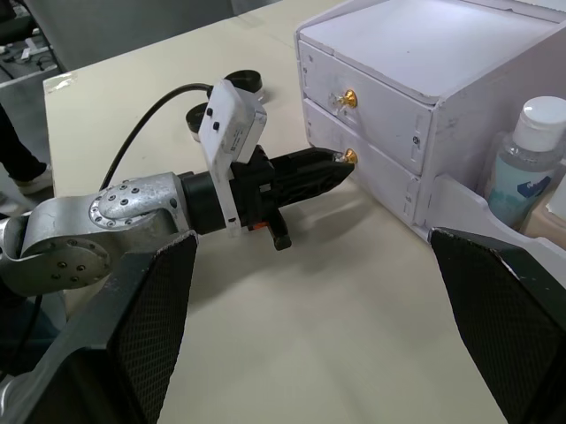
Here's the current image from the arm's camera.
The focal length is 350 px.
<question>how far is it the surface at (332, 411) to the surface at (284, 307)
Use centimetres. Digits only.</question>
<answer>7.4</answer>
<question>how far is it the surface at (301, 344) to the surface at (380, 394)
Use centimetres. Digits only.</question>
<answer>5.6</answer>
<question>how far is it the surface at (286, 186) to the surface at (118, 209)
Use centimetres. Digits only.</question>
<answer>11.8</answer>
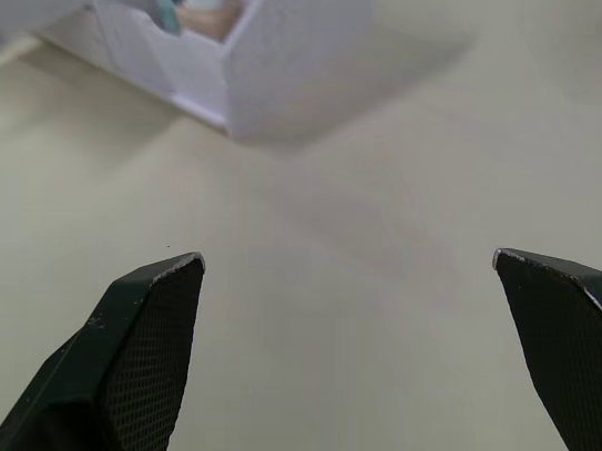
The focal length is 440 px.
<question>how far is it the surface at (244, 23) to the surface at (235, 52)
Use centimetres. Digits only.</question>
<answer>1.7</answer>
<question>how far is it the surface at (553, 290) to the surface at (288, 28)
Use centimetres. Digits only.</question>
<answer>26.7</answer>
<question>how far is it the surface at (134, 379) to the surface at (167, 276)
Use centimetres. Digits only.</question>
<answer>2.1</answer>
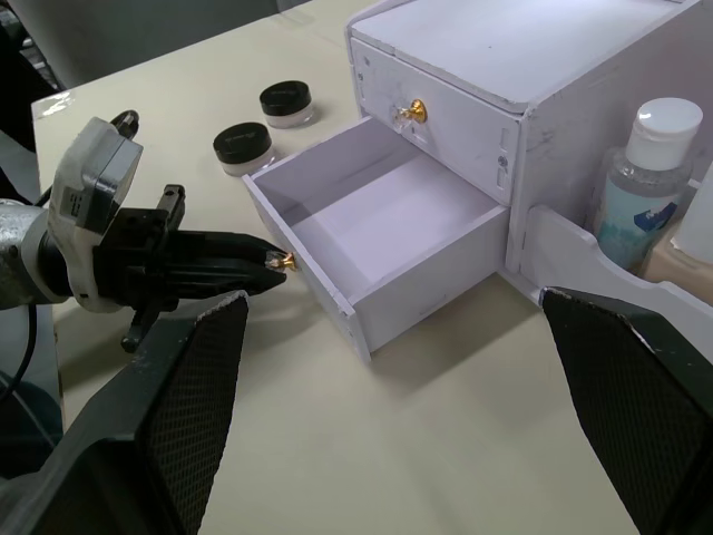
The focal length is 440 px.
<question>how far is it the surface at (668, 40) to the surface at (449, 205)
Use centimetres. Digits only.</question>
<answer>14.5</answer>
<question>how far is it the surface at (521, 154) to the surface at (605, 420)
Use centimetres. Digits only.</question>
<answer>14.7</answer>
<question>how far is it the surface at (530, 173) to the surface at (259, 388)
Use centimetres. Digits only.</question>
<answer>18.4</answer>
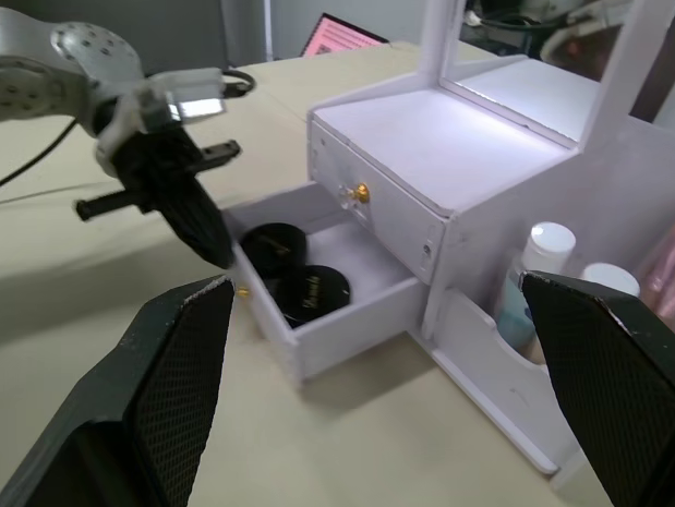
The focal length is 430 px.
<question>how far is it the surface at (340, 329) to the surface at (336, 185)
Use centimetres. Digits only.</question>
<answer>11.2</answer>
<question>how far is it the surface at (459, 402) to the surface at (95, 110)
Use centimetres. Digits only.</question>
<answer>31.3</answer>
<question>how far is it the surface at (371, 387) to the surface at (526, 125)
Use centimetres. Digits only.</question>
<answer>22.0</answer>
